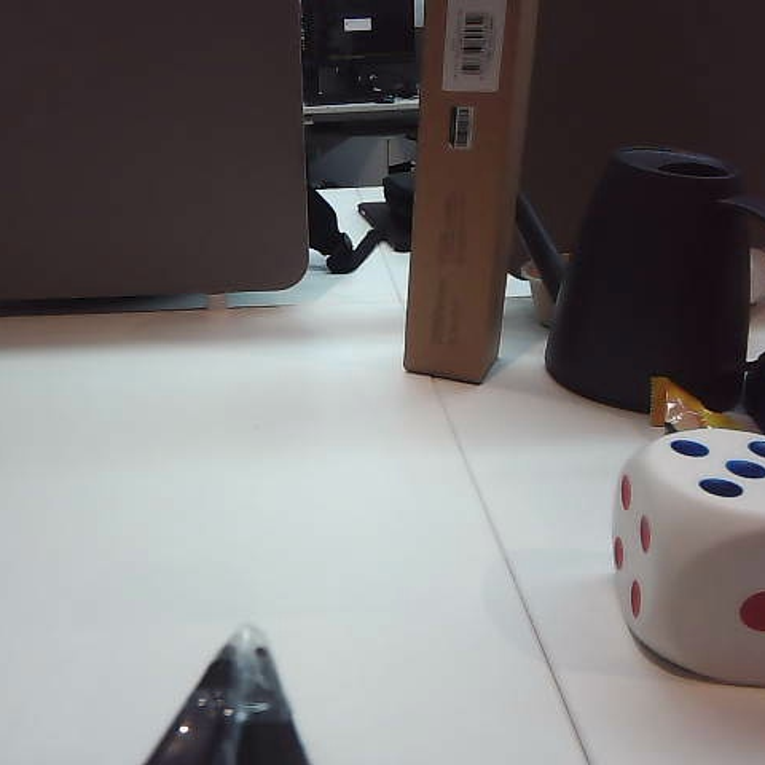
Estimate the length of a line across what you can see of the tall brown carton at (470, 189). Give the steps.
Actual size ≈ 7.5 cm
Edge pixels: (416, 185), (516, 193)
Apparent size = √((516 − 416)² + (193 − 185)²) = 100 px
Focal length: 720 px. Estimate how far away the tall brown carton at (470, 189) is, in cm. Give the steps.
Depth = focal length × actual size / apparent size = 720 × 7.5 / 100 = 54.0 cm
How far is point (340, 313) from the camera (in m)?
0.787
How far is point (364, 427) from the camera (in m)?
0.540
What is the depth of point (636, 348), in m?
0.539
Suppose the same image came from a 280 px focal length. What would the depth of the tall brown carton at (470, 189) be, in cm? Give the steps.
Depth = focal length × actual size / apparent size = 280 × 7.5 / 100 = 21.0 cm
